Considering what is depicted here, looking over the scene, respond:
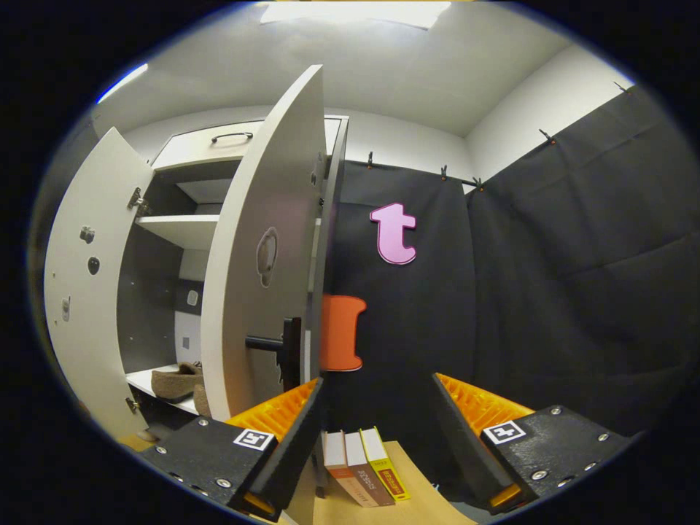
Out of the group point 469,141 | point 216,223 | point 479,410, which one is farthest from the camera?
point 469,141

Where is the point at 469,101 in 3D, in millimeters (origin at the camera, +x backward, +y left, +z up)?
(-1462, -1053, 1734)

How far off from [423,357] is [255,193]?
805 mm

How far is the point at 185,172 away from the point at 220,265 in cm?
56.6

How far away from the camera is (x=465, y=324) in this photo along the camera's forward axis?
0.772m

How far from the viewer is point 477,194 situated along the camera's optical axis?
0.962 metres

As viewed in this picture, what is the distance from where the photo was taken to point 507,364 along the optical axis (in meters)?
0.582

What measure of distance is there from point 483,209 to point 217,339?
1.080 meters

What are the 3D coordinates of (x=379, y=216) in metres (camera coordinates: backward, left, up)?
(-0.904, -0.115, 0.209)

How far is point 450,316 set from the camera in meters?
0.786

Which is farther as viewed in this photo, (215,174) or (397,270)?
(397,270)

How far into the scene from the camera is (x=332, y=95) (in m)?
1.660

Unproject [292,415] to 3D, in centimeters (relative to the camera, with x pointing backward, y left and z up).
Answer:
(-9.7, 3.3, -9.2)

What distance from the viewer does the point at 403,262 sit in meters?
0.854

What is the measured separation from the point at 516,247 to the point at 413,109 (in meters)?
1.965

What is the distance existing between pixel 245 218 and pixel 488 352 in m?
0.888

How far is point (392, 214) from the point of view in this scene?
91.1 cm

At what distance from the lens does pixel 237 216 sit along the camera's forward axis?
0.118 metres

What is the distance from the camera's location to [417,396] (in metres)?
0.685

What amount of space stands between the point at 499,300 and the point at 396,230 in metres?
0.500

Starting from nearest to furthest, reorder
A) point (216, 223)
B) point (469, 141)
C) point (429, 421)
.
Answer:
point (216, 223) → point (429, 421) → point (469, 141)

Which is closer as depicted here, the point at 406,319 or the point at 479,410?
the point at 479,410

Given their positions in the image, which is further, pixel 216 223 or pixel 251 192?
pixel 216 223
